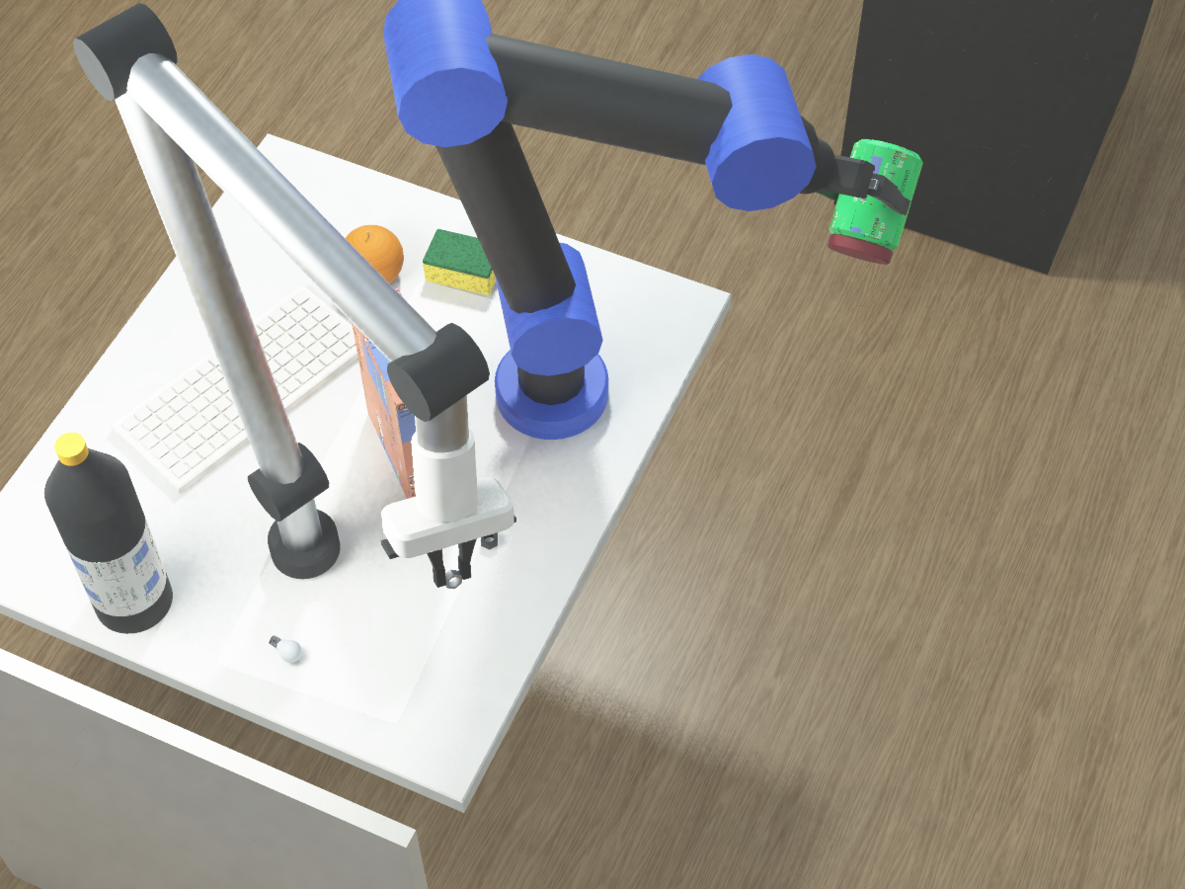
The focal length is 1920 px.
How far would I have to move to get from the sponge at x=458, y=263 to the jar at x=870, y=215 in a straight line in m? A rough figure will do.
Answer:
0.6
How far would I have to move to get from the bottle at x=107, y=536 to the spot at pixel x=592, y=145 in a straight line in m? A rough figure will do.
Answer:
1.6
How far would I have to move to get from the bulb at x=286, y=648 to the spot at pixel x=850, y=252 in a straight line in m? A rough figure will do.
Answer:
0.8
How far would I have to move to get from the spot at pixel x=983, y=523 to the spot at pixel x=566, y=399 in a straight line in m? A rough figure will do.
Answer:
1.0
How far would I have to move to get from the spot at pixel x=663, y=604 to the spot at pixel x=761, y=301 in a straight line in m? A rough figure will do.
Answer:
0.6
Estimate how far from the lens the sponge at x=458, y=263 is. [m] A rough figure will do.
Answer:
2.4
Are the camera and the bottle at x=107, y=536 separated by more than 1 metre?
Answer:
yes
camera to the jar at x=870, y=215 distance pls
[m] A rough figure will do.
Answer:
2.1
